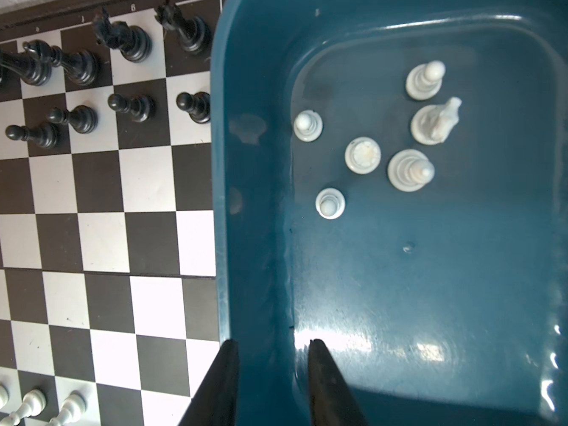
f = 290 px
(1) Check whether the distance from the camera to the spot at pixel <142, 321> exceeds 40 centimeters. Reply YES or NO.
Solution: NO
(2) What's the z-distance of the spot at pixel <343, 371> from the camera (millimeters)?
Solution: Approx. 176 millimeters
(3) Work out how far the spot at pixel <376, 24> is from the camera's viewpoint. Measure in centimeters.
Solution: Approx. 13.9 centimeters
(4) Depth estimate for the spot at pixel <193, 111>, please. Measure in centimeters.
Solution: Approx. 13.7 centimeters
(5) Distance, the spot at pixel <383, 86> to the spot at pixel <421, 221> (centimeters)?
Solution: Approx. 6.9 centimeters
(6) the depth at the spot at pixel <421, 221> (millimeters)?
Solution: Approx. 154 millimeters
